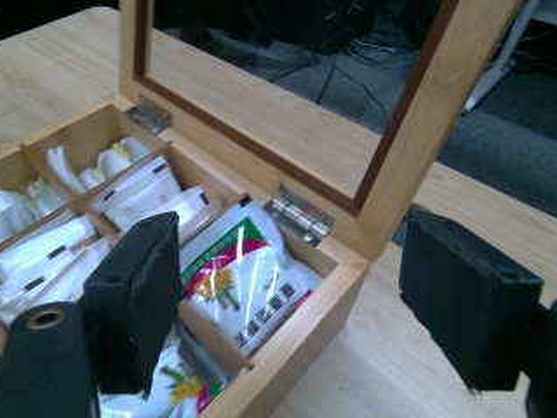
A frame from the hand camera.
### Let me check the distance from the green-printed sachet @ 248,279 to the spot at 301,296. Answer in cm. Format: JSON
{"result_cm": 3.0}

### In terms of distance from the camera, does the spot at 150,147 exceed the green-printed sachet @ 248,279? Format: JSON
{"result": true}

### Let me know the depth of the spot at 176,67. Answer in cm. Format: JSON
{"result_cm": 26.3}

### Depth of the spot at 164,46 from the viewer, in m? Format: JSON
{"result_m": 0.262}

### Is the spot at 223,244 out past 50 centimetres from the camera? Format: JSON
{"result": false}

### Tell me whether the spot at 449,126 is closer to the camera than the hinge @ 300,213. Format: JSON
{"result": true}

